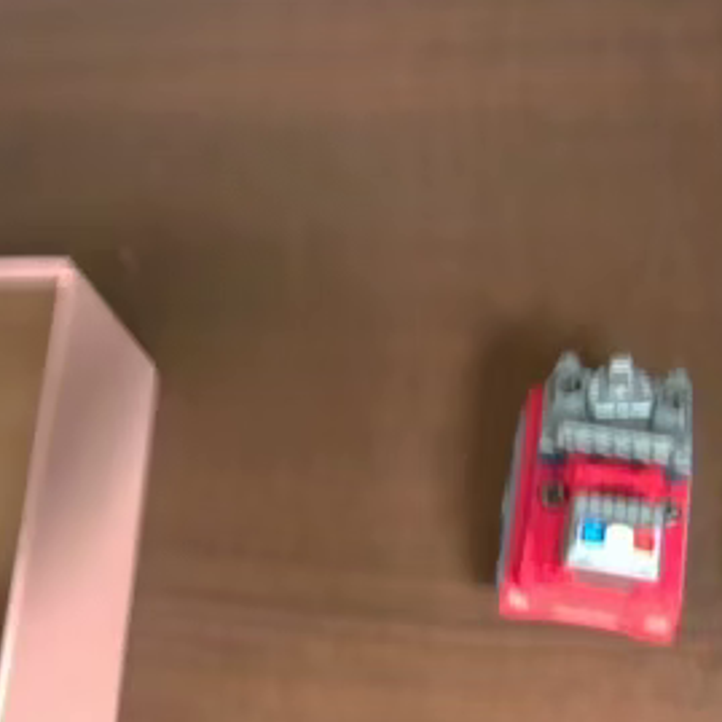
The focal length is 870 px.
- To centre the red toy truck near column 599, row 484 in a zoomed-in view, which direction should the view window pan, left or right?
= right
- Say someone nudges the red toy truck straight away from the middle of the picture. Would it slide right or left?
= right
